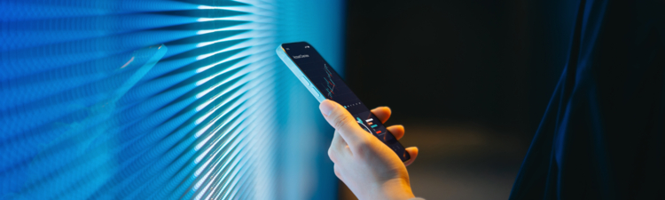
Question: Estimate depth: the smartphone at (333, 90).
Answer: It's 34.8 cm away.

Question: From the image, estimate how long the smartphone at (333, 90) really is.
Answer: Maybe 14.2 cm.

